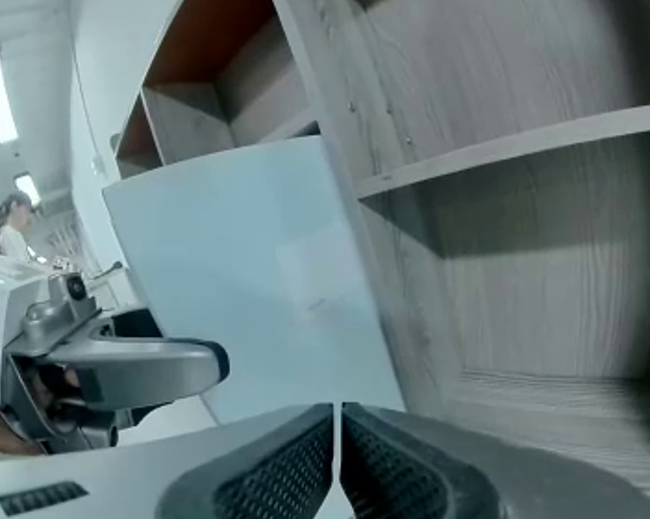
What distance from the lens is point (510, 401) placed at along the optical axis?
268mm

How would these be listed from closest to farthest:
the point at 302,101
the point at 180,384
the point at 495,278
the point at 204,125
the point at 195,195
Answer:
the point at 180,384, the point at 195,195, the point at 495,278, the point at 302,101, the point at 204,125

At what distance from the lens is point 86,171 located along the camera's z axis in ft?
5.845

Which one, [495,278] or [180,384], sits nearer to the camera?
[180,384]

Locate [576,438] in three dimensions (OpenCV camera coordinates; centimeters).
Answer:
(24.5, 17.4, 18.6)

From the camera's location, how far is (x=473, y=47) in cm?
20.7

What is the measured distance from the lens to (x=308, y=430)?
0.273ft

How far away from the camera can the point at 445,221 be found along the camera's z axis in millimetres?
293

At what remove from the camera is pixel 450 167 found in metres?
0.151

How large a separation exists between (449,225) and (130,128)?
1.992ft

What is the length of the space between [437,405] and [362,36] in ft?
1.324

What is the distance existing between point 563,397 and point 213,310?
363mm

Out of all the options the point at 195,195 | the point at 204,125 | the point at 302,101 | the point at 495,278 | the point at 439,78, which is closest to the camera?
the point at 195,195

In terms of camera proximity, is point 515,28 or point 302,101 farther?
point 302,101

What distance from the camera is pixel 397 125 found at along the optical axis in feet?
0.880

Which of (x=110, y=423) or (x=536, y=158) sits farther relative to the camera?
(x=536, y=158)

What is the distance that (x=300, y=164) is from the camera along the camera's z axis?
0.635ft

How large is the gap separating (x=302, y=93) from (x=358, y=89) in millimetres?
161

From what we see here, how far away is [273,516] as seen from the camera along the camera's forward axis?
2.58 inches

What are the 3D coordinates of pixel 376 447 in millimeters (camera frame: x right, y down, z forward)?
(16, 58, 76)

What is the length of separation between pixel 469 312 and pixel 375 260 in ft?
0.589

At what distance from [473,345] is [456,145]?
0.795 ft

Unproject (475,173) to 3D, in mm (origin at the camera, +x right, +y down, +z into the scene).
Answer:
(150, -88, 255)
